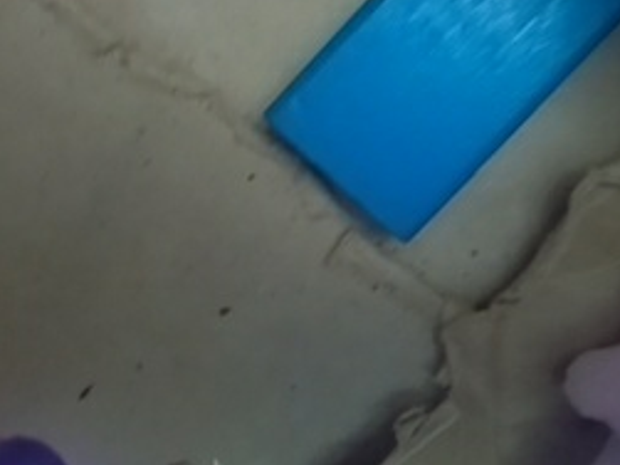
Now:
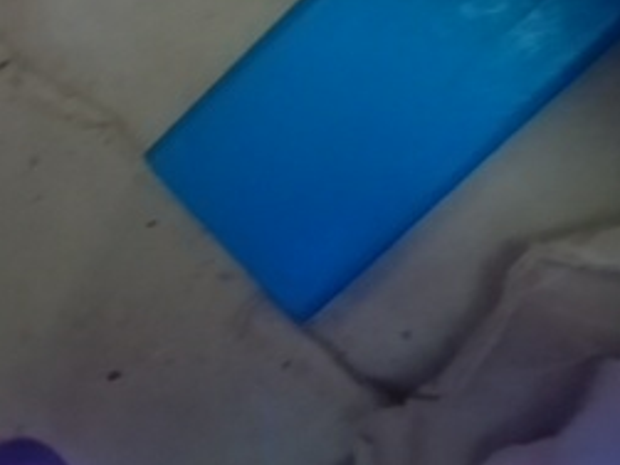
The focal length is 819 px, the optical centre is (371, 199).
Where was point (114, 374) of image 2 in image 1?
[224, 311]
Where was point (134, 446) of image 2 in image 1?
[247, 371]
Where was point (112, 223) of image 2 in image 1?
[216, 180]
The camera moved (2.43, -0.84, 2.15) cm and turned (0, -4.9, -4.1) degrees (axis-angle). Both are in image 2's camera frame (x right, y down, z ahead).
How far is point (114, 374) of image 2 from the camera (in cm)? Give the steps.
In image 1: (224, 311)
Lens distortion: small
Without the rotation = (224, 311) rotated by (0, 4.9, 4.1) degrees = (288, 301)
Shift in x = 288 − 114 = 174 px
Pixels from centre = 288 − 371 = -83 px
Depth = (focal length × move right − pixels from centre × move ahead) / shift = (819 × 2.43 − (-83) × 2.15) / 174 = (1990.17 − (-178.45)) / 174 = 2168.62 / 174 = 12.5 cm
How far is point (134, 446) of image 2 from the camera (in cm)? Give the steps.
In image 1: (247, 371)
Lens distortion: small
Without the rotation = (247, 371) rotated by (0, 4.9, 4.1) degrees = (306, 363)
Shift in x = 306 − 134 = 172 px
Pixels from centre = 306 − 371 = -65 px
Depth = (focal length × move right − pixels from centre × move ahead) / shift = (819 × 2.43 − (-65) × 2.15) / 172 = (1990.17 − (-139.75)) / 172 = 2129.92 / 172 = 12.4 cm
